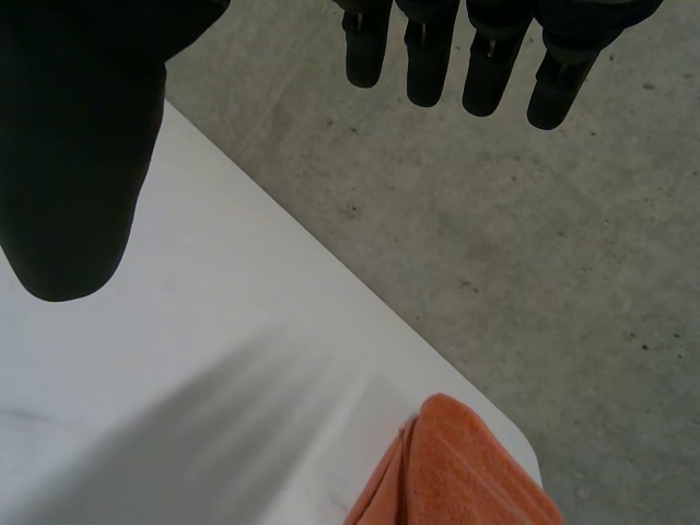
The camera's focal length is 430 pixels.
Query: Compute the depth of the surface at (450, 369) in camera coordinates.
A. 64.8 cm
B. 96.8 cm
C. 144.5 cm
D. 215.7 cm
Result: A
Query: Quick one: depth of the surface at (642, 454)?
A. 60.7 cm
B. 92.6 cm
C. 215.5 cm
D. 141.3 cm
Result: A
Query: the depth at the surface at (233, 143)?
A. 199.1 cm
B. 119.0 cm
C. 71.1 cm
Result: C
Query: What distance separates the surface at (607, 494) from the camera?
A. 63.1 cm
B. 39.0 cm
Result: A
